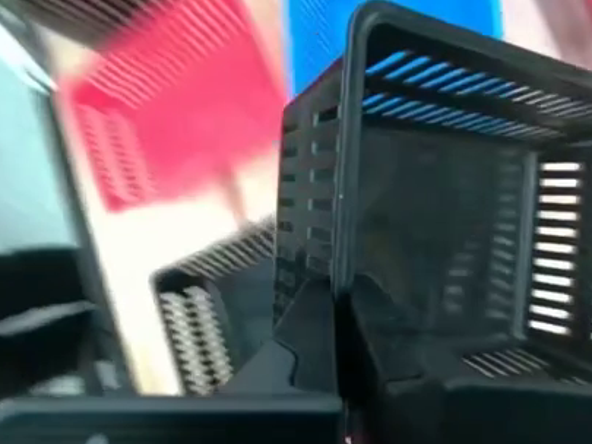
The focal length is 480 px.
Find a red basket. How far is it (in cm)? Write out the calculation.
Position in the image: (176, 98)
Endpoints: (135, 24), (212, 180)
Apparent size = √((212 - 135)² + (180 - 24)²) = 174 px
Actual size ≈ 14.1 cm
Distance = focal length · actual size / apparent size = 480 · 14.1 / 174 = 38.9 cm
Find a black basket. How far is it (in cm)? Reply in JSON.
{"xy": [481, 177], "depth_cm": 20.8}
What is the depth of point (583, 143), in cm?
20.1
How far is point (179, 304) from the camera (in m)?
0.370
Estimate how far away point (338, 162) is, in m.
0.106
